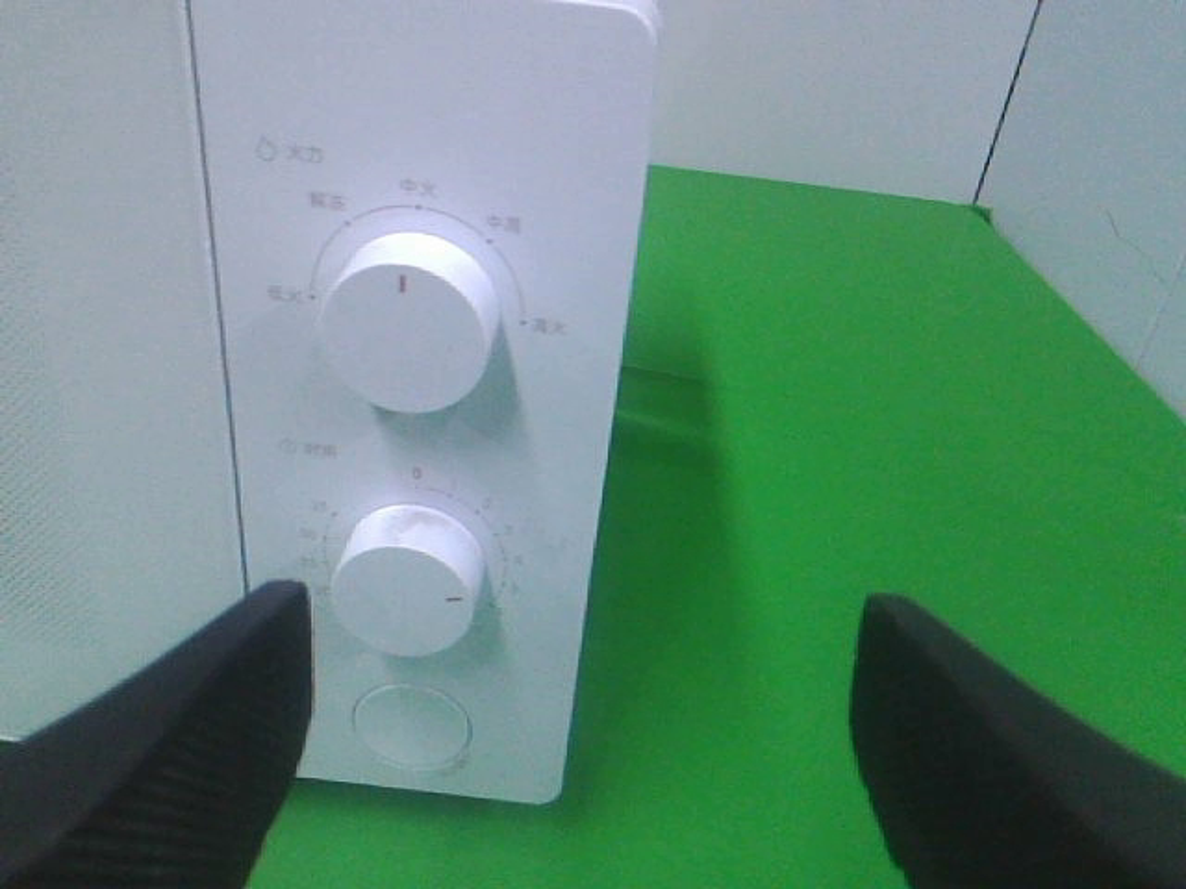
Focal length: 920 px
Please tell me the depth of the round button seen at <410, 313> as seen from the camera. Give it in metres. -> Somewhere near 0.197 m.
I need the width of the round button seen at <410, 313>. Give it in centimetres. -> I'd estimate 3.6 cm.
